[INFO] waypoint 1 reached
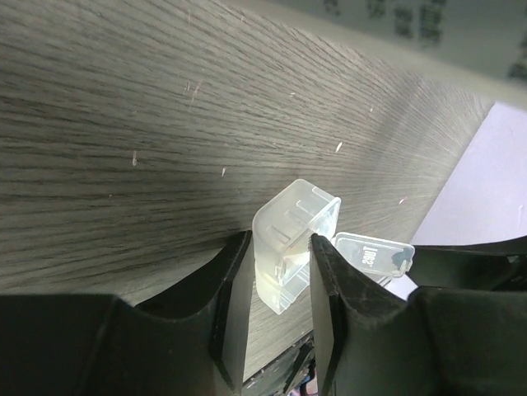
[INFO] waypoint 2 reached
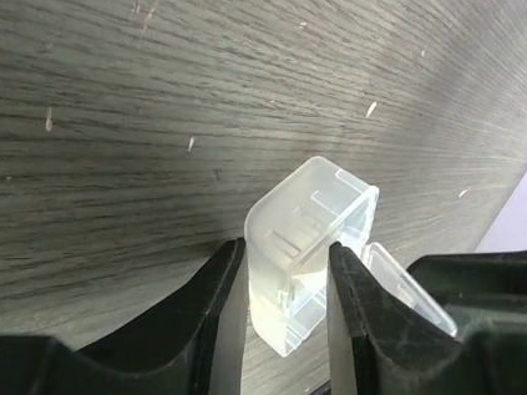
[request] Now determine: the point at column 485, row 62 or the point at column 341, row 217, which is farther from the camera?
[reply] the point at column 485, row 62
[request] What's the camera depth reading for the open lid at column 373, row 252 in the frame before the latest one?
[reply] about 18.1 cm
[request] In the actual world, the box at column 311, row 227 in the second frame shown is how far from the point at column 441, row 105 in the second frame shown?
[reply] about 12.2 cm
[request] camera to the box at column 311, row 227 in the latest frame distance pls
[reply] about 14.1 cm
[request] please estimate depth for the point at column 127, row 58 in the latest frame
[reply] about 9.0 cm
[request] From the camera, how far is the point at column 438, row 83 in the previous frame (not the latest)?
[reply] about 26.2 cm
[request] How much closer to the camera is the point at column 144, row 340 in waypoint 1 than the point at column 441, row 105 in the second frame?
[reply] 18.8 cm
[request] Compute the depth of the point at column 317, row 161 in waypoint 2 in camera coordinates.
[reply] about 15.8 cm
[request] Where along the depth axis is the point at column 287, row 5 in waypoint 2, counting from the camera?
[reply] about 11.4 cm
